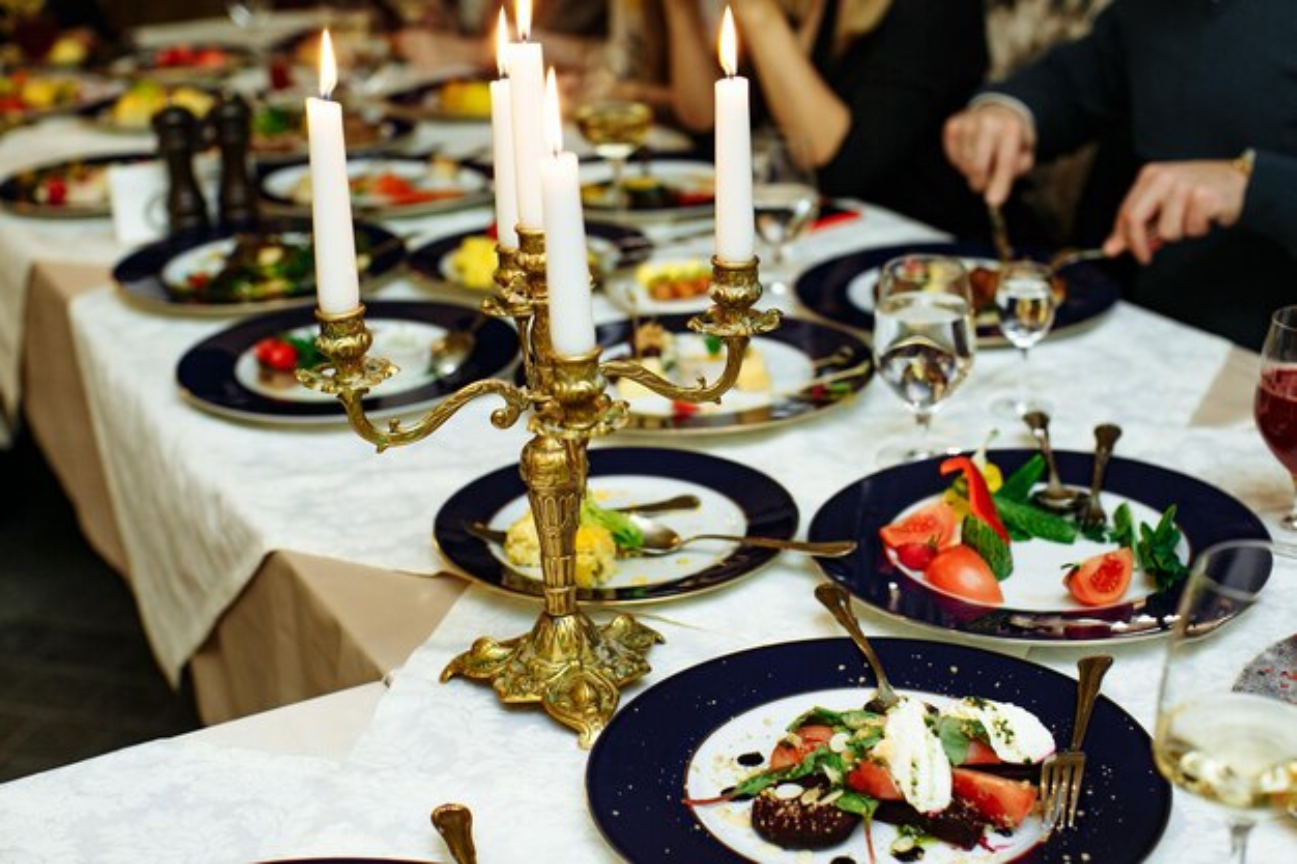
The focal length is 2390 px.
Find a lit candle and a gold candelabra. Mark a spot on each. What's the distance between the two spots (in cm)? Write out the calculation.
Lit candle: at (330, 195), depth ~ 141.2 cm
Gold candelabra: at (548, 469), depth ~ 151.4 cm
Difference across the image ~ 20.5 cm
Depth difference = 151.4 - 141.2 = 10.2 cm
Straight-line distance = sqrt(difference across the image**2 + depth difference**2) = sqrt(20.5**2 + 10.2**2) = 22.9 cm
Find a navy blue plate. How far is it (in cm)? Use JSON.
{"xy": [1020, 624], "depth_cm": 157.8}
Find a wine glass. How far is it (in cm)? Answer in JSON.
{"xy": [923, 340], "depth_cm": 180.7}
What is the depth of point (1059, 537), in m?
1.71
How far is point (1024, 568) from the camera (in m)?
1.68
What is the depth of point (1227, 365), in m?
2.09
